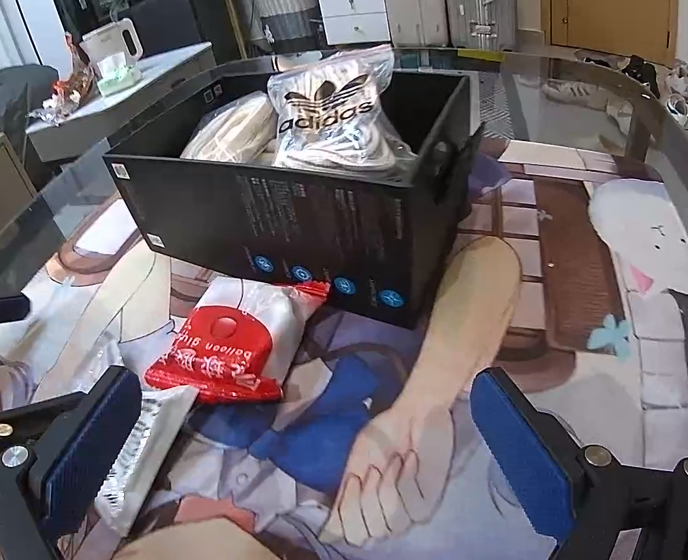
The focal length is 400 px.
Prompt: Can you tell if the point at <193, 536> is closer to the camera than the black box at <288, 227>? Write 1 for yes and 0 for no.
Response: 1

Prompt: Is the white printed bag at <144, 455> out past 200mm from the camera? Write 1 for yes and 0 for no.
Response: 0

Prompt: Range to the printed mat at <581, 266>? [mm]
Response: 186

